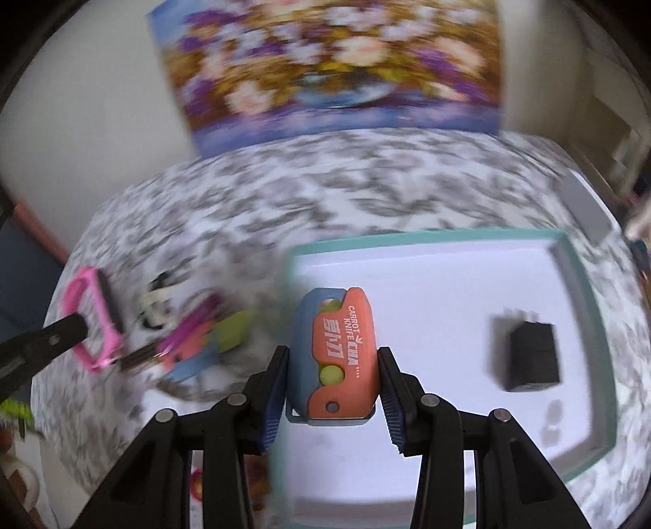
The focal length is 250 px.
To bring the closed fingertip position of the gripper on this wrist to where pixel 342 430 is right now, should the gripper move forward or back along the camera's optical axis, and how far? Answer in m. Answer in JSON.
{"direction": "forward", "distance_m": 0.032}

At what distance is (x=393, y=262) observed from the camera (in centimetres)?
22.1

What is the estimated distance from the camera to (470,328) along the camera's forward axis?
7.06 inches

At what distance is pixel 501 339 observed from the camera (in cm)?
16.8

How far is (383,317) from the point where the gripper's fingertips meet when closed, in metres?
0.082

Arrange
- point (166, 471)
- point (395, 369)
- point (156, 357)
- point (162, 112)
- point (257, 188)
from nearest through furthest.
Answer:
1. point (166, 471)
2. point (395, 369)
3. point (156, 357)
4. point (257, 188)
5. point (162, 112)

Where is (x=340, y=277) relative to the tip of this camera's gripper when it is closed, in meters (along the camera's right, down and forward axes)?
(0.008, -0.044, 0.094)

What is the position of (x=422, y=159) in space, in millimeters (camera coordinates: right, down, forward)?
(126, -174, 294)

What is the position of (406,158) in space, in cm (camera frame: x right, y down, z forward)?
(10.4, -17.4, 29.8)

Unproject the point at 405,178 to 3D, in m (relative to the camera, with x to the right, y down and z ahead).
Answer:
(0.093, -0.133, 0.279)

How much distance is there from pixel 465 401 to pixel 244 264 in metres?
0.245

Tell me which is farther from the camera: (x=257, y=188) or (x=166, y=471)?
(x=257, y=188)

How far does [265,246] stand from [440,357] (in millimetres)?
203

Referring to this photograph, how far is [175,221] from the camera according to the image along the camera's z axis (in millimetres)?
331

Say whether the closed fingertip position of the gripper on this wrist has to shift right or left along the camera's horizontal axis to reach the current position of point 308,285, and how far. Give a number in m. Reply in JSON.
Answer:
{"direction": "left", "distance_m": 0.021}

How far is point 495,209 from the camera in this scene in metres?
0.235

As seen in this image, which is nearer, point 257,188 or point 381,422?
point 381,422

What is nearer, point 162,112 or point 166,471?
point 166,471

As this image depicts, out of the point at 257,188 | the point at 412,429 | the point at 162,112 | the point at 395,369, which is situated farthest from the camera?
the point at 162,112

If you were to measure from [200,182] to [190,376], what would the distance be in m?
0.338

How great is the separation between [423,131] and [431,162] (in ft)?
0.328

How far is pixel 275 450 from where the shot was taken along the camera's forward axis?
14.0cm

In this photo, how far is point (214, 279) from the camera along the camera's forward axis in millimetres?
255

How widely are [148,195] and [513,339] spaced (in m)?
0.644

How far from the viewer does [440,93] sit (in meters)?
0.283

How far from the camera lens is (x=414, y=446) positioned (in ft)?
0.205

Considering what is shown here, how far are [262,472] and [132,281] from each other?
0.310 metres
